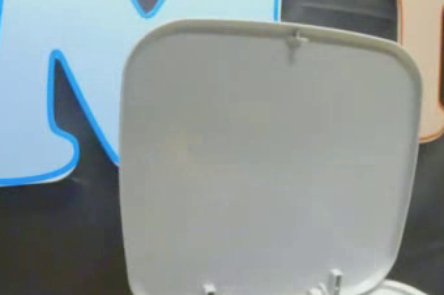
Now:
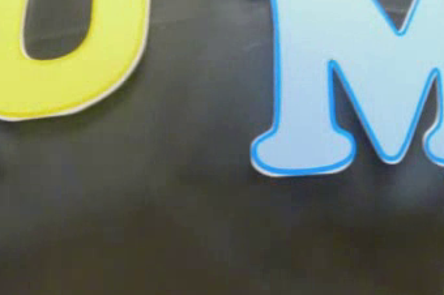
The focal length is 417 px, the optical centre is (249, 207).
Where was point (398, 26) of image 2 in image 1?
[148, 8]
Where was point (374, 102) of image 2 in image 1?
[100, 96]
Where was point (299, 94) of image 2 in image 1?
[14, 92]
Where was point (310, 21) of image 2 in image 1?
[37, 9]
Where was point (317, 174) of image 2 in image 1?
[37, 183]
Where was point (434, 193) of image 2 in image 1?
hidden
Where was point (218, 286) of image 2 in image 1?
out of view
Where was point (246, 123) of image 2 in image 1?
out of view
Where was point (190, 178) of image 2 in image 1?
out of view
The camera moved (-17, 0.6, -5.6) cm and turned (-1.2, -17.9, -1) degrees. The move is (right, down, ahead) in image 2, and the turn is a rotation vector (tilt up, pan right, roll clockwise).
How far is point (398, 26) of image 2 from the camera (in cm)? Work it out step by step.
Match in image 1: (148, 8)
Lens distortion: too large to triangulate
Depth ≈ 45.7 cm
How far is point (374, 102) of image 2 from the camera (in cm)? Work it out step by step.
Match in image 1: (100, 96)
Lens distortion: too large to triangulate
Depth ≈ 47.2 cm
